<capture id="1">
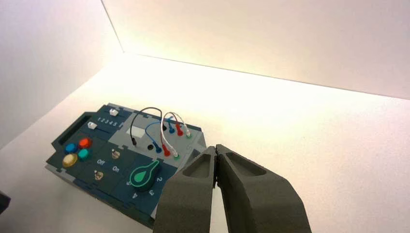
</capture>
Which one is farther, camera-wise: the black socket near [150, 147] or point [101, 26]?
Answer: point [101, 26]
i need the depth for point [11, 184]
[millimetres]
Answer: 532
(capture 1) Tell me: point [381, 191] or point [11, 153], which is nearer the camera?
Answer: point [381, 191]
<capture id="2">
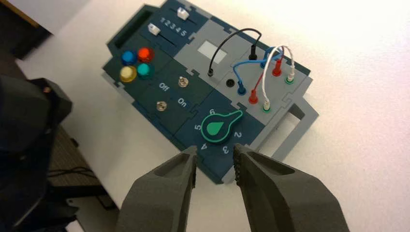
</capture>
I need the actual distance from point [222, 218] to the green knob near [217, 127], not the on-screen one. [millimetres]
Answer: 159
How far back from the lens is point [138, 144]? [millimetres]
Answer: 417
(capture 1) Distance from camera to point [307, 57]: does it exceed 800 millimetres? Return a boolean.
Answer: false
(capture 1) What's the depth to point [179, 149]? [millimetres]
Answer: 435
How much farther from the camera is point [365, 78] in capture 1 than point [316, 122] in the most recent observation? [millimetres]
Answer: 144
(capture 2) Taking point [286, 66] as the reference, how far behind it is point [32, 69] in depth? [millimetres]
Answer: 248
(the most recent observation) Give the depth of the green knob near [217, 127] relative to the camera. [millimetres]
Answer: 286
